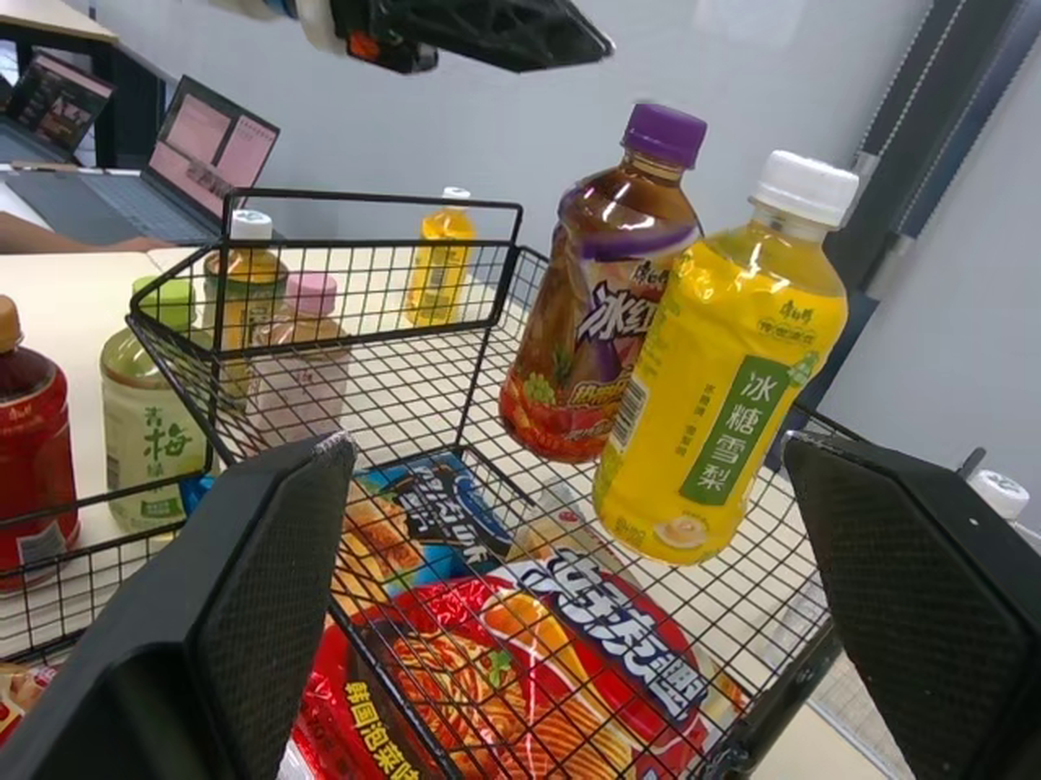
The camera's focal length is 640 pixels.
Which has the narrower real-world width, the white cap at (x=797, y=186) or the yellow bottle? the white cap
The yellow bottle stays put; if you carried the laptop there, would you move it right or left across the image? right
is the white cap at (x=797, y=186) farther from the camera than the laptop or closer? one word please closer
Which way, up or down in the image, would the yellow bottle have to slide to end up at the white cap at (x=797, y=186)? up
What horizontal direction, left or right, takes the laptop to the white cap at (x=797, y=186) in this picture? right
